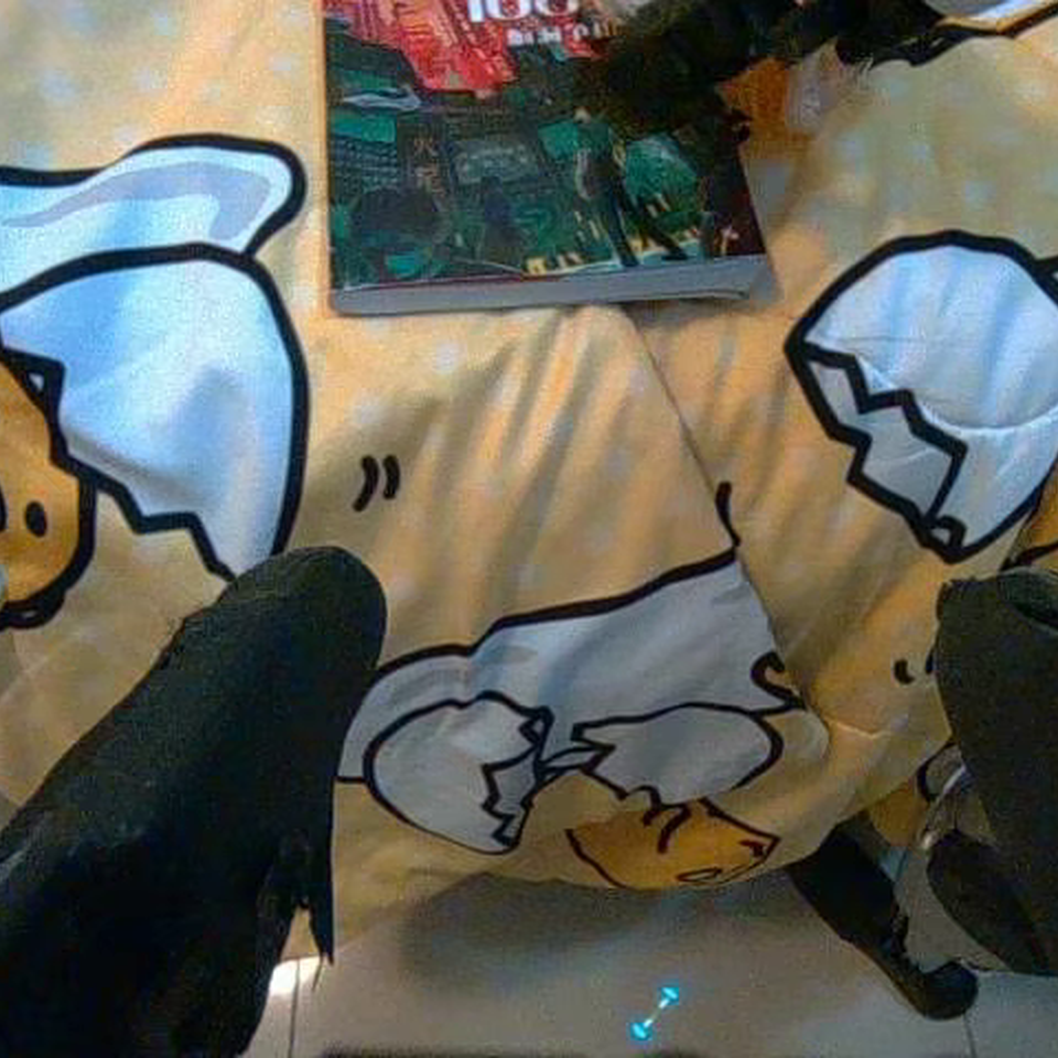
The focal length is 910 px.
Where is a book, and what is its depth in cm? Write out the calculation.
Location: (481, 192)
Endpoints: (329, 158), (693, 150)
Span in the image = sqrt((693 - 329)**2 + (158 - 150)**2) = 364 px
Physical span ~ 12.3 cm
Distance from the camera = focal length * physical span / span in the image = 910 * 12.3 / 364 = 30.8 cm
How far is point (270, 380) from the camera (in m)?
0.287
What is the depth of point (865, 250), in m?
0.311
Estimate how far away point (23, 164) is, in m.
0.283
